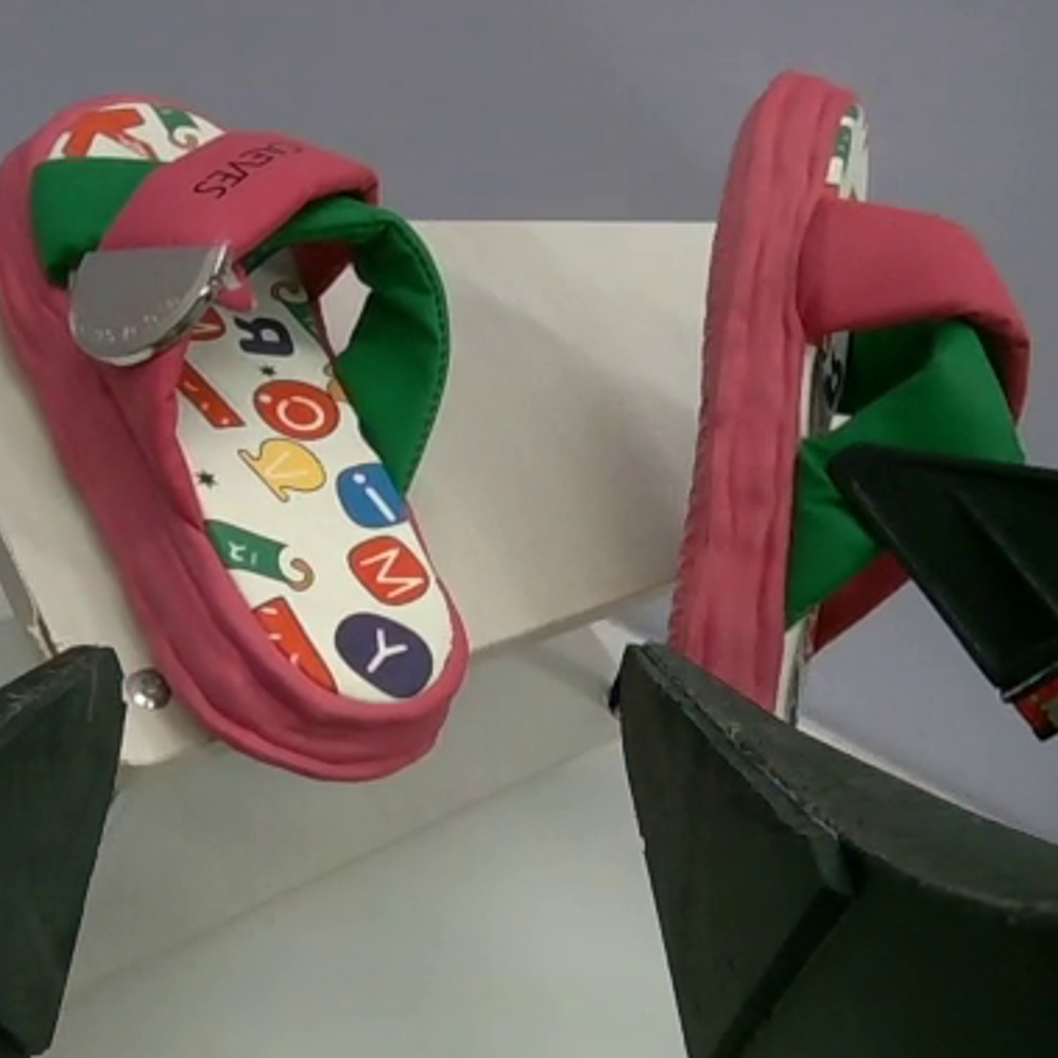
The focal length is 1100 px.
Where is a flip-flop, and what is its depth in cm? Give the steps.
Location: (241, 462)
Endpoints: (88, 502), (449, 343)
Size in the image = sqrt((449 - 88)**2 + (502 - 343)**2) = 394 px
Real size ~ 11.1 cm
Distance = focal length * real size / size in the image = 1100 * 11.1 / 394 = 31.0 cm
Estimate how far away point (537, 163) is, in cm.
66.9
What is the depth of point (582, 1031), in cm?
67.6
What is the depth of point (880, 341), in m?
0.330
